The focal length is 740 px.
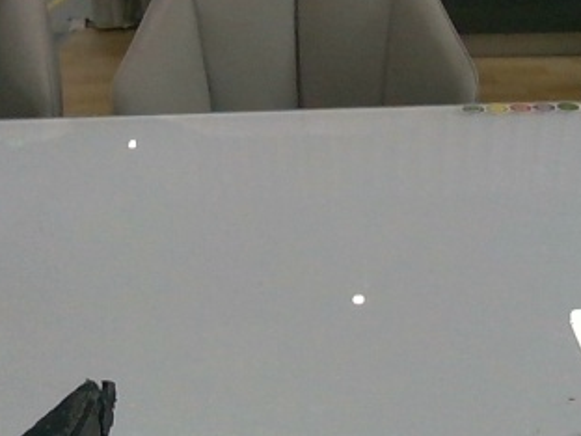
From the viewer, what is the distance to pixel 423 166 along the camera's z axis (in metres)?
0.754

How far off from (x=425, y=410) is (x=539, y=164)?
0.379 m

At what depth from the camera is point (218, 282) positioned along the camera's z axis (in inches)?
23.16

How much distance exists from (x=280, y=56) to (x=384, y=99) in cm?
15.6

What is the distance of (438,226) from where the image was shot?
2.130ft

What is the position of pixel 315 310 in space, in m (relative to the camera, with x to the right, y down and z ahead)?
(0.019, 0.068, 0.551)

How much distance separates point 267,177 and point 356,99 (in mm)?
329

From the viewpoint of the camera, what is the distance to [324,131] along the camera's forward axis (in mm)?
833

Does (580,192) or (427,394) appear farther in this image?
(580,192)

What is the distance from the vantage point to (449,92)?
944mm

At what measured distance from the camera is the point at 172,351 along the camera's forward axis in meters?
0.515

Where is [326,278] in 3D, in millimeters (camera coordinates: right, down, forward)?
(29, 48, 587)

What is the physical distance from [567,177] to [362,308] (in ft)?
0.972

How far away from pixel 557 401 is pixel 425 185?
303mm

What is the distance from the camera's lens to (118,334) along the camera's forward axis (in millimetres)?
534

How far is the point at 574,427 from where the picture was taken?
436mm

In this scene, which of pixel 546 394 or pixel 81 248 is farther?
pixel 81 248

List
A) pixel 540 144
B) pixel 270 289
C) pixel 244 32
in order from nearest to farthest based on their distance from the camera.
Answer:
pixel 270 289, pixel 540 144, pixel 244 32

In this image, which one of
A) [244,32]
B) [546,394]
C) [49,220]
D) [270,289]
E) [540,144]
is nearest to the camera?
[546,394]

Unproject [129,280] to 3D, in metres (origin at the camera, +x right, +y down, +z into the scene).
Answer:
(-0.127, 0.050, 0.595)

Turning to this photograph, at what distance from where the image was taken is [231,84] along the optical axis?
40.85 inches

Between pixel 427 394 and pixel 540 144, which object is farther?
pixel 540 144

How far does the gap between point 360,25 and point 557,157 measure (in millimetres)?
363
